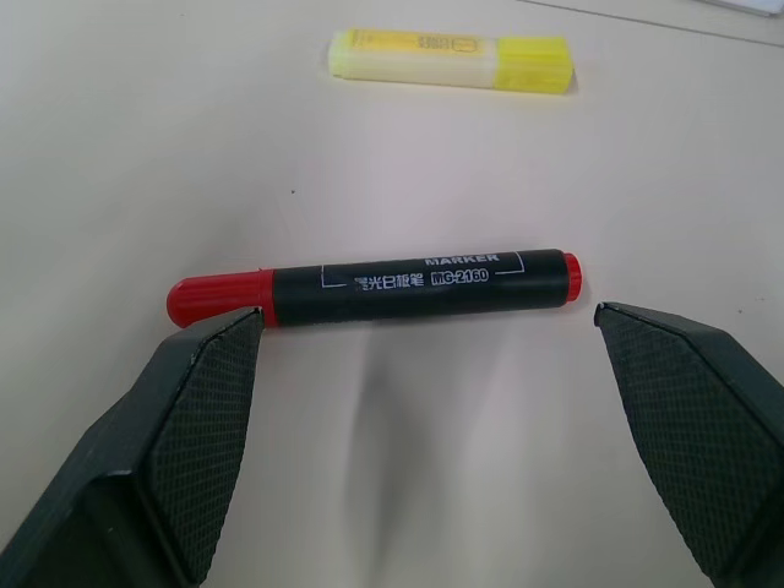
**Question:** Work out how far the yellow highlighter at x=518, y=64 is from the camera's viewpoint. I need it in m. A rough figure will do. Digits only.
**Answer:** 0.20

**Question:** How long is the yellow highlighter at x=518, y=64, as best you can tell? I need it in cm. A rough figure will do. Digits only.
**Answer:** 10

